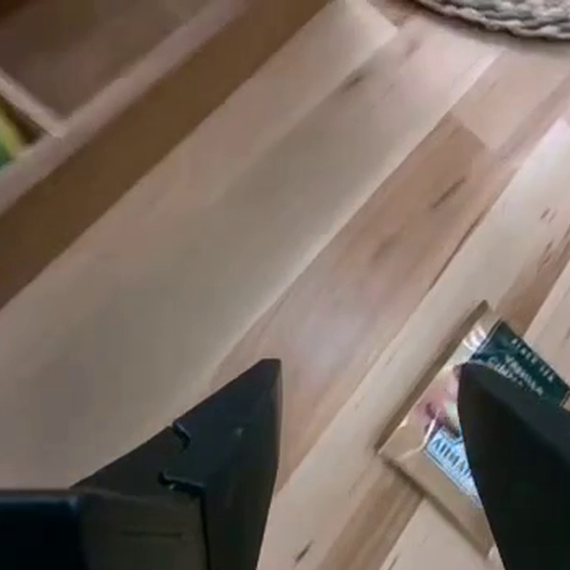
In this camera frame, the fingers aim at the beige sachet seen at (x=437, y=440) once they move down.
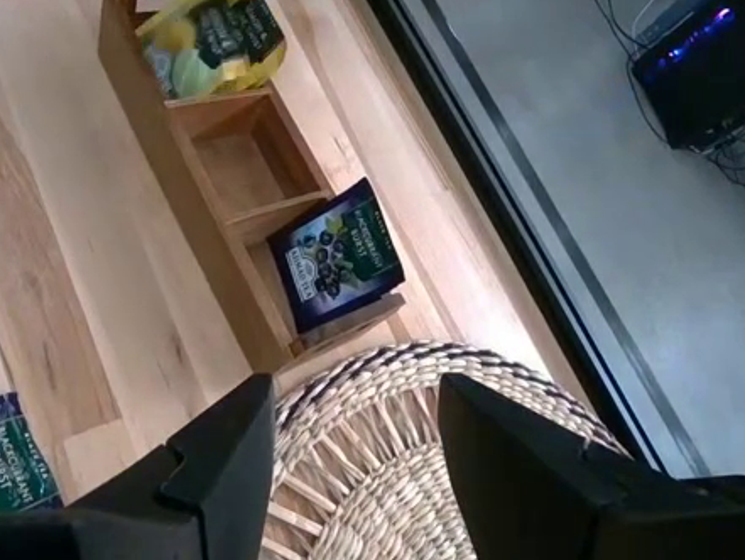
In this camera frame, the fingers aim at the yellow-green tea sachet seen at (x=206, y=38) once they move up.
